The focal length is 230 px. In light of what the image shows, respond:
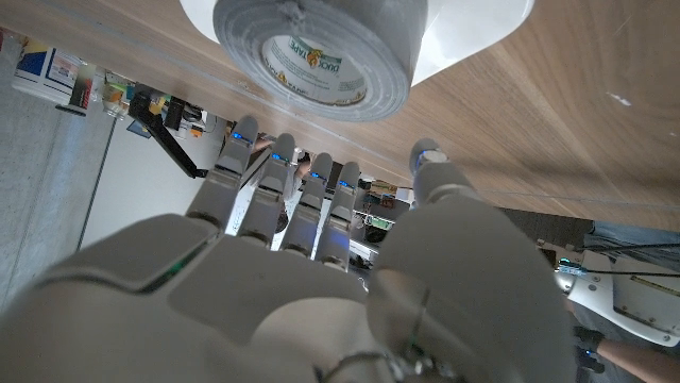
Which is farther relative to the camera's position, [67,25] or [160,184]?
[160,184]

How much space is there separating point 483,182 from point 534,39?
441 mm

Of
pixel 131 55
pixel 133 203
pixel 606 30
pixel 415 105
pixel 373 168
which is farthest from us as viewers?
pixel 133 203

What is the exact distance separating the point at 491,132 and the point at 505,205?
1.771 feet

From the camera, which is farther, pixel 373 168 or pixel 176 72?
pixel 373 168

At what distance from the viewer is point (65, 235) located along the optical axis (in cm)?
154.7

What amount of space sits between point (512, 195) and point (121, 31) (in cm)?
81.6

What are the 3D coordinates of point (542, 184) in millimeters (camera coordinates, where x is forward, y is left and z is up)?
(451, -397, 22)

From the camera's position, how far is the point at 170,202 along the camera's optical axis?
6.916 feet

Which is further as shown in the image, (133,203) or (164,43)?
(133,203)

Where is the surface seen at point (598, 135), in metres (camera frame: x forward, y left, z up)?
(0.253, -0.283, 0.061)

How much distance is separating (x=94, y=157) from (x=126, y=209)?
0.45 meters

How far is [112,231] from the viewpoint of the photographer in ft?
6.24

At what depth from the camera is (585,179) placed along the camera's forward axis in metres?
0.37

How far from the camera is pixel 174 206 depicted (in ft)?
6.97

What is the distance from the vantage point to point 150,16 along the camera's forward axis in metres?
0.27

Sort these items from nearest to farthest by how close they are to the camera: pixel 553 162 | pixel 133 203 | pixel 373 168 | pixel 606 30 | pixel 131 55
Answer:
pixel 606 30 < pixel 553 162 < pixel 131 55 < pixel 373 168 < pixel 133 203

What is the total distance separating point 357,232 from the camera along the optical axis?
107.87 inches

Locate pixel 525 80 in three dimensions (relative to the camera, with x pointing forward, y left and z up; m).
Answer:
(0.206, -0.166, 0.094)

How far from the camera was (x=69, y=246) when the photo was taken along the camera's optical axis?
5.401 ft

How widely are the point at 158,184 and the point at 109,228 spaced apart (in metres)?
0.46

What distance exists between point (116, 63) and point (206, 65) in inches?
10.42

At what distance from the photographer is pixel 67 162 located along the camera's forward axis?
1.34 meters
